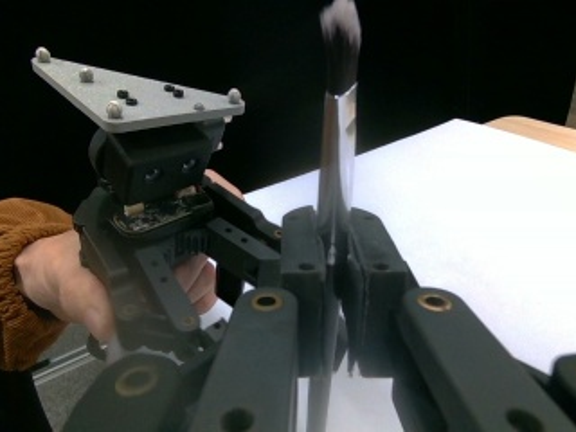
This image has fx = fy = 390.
> How far from the camera would you say point (x=247, y=315) is (millimetres)?
66 millimetres
> Which is at a greater distance from the camera, point (x=499, y=281) or point (x=132, y=265)?
point (x=499, y=281)
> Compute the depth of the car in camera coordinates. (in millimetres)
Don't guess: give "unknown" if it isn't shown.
unknown
> Give a pixel on a black brush, and its distance along the optical axis in millimetres. Don't guess: give "unknown" if it isn't shown.
(x=337, y=135), 86 millimetres
